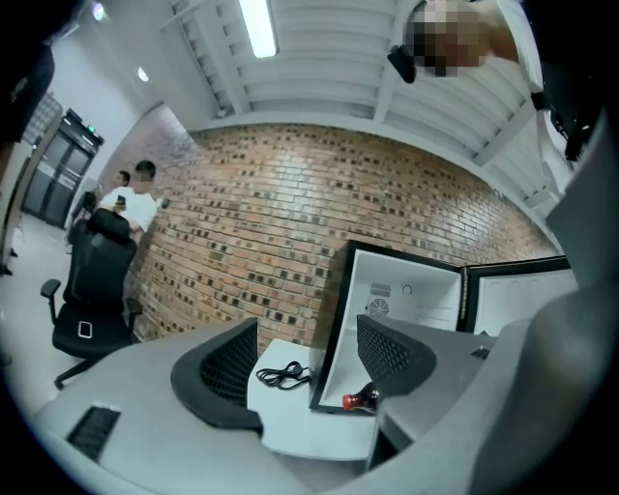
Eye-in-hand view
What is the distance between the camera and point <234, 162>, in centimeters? 108.7 centimeters
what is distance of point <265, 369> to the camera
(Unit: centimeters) 39.9 centimeters
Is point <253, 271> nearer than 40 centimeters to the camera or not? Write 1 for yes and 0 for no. 0
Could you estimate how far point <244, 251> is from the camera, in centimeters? 88.8 centimeters
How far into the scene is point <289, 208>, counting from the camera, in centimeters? 94.5 centimeters
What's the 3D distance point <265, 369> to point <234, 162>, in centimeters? 141.0 centimeters
